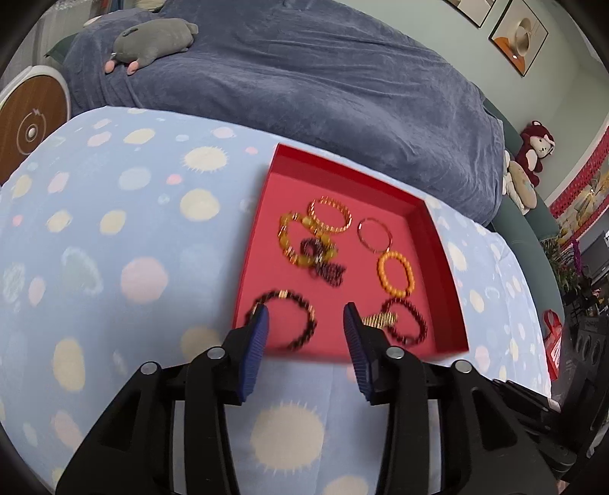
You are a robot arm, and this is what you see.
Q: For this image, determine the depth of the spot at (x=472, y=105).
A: around 992 millimetres
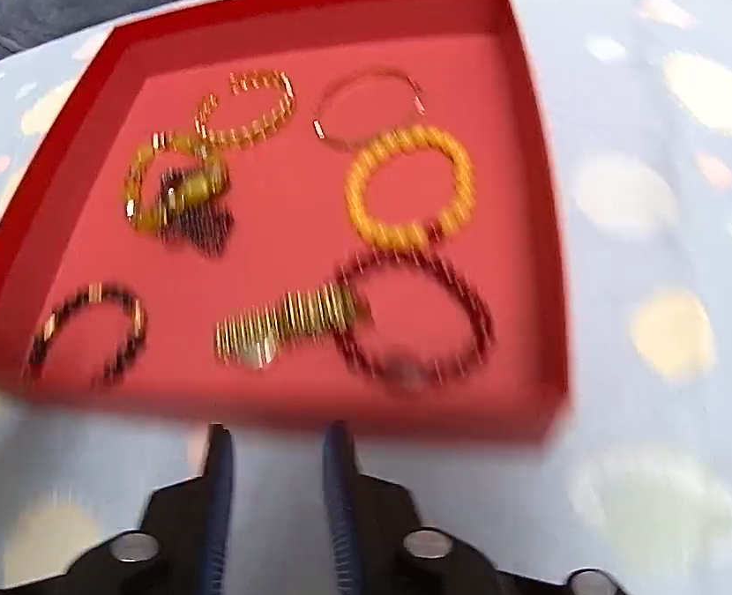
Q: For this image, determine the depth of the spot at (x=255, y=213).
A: around 251 millimetres
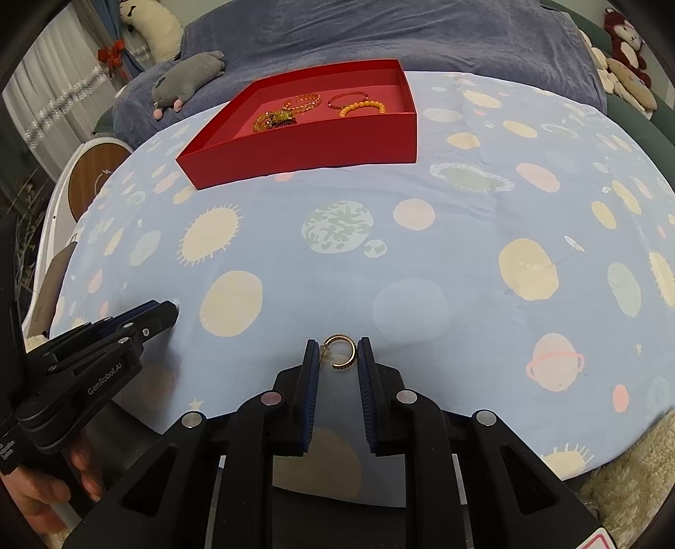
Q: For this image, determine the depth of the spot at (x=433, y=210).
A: around 173 millimetres
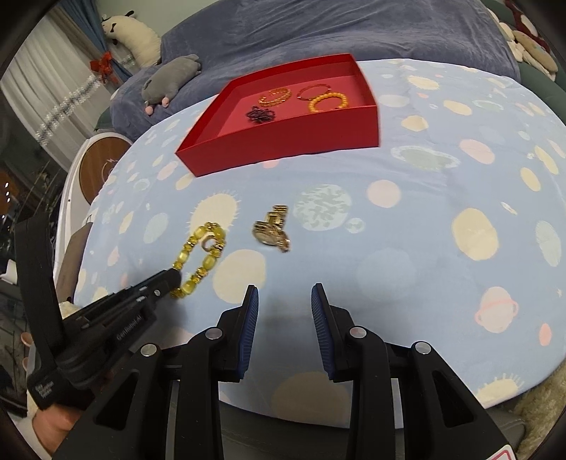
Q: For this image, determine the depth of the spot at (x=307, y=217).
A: around 184 millimetres
